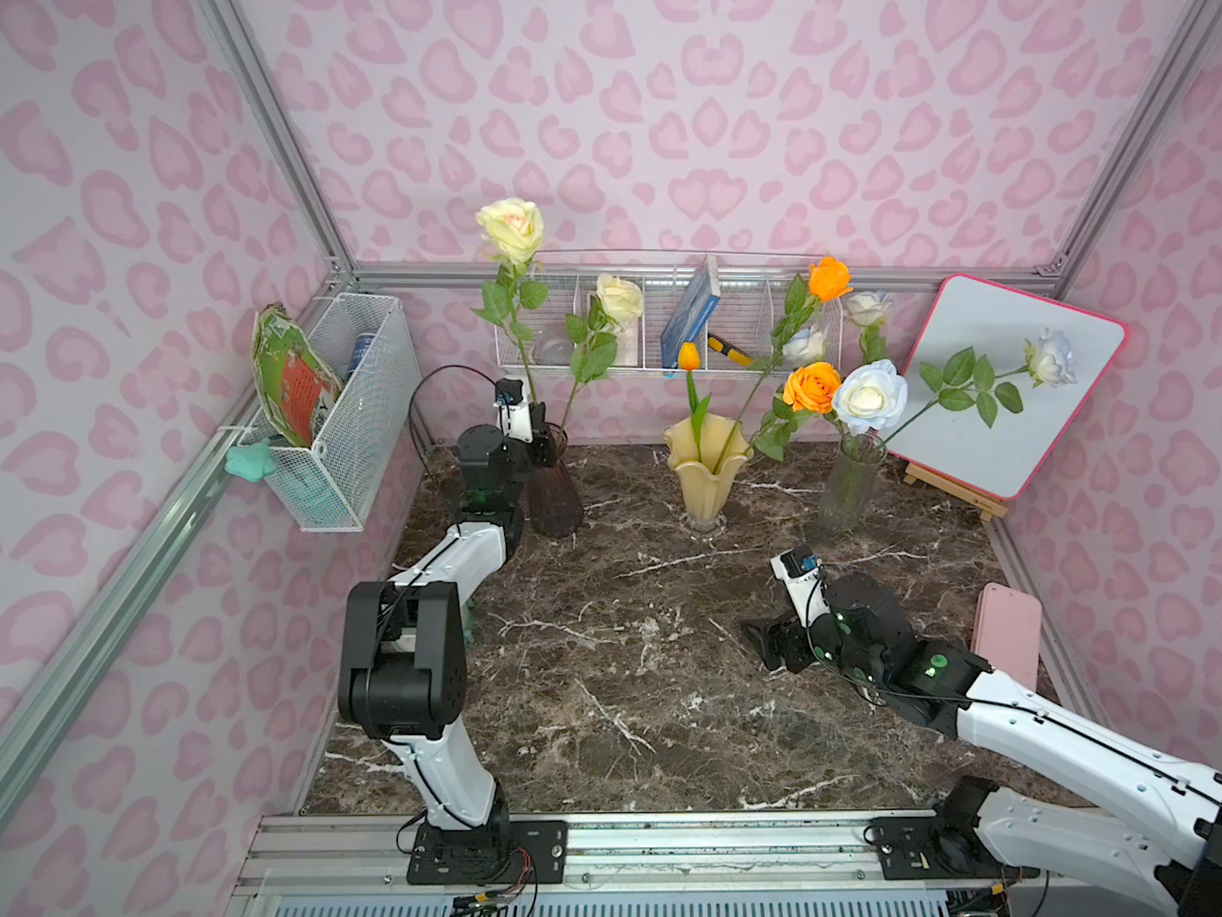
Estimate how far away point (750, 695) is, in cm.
88.3
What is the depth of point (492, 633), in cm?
95.6
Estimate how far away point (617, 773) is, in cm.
81.6
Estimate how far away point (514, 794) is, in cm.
80.0
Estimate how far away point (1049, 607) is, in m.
1.022
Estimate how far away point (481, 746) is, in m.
0.839
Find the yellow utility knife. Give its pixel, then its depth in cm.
(720, 344), 99.9 cm
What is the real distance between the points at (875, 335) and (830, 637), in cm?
50.7
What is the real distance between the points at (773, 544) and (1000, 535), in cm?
44.3
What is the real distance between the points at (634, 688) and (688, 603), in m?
0.172
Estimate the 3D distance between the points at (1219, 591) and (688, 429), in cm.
74.4
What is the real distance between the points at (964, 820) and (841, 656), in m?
0.224
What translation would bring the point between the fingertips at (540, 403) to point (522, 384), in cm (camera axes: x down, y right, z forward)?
-0.8, 0.2, -12.0
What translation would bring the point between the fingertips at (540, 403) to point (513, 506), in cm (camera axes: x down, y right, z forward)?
15.7, 0.0, -15.4
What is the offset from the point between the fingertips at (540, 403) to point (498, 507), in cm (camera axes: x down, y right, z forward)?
15.8, -2.1, -15.1
